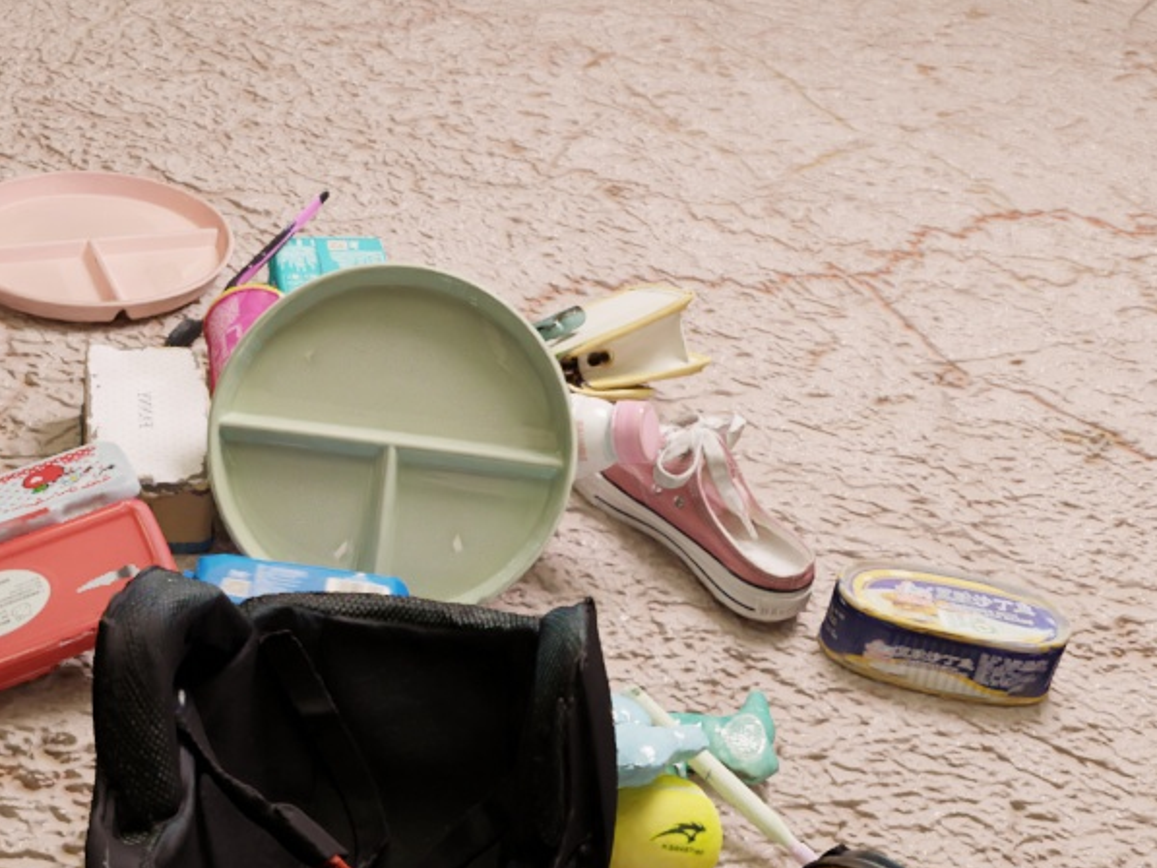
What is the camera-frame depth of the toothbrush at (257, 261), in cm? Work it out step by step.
Edge pixels: (169, 346), (329, 199)
Real size across the line of sight ≈ 16.8 cm
Apparent size = √((329 − 169)² + (346 − 199)²) = 217 px
Focal length ≈ 1780 px
Depth = focal length × real size ÷ apparent size = 1780 × 16.8 ÷ 217 = 137.8 cm
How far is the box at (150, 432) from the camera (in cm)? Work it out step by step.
Edge pixels: (163, 346), (175, 553)
Real size across the line of sight ≈ 13.8 cm
Apparent size = √((175 − 163)² + (553 − 346)²) = 207 px
Depth = focal length × real size ÷ apparent size = 1780 × 13.8 ÷ 207 = 118.7 cm
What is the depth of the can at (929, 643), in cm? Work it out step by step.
Edge pixels: (825, 611), (1063, 654)
Real size across the line of sight ≈ 15.3 cm
Apparent size = √((1063 − 825)² + (654 − 611)²) = 242 px
Depth = focal length × real size ÷ apparent size = 1780 × 15.3 ÷ 242 = 112.5 cm
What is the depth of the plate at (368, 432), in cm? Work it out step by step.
Edge pixels: (207, 436), (574, 436)
Real size across the line of sight ≈ 22.9 cm
Apparent size = 574 − 207 = 367 px
Depth = focal length × real size ÷ apparent size = 1780 × 22.9 ÷ 367 = 111.1 cm
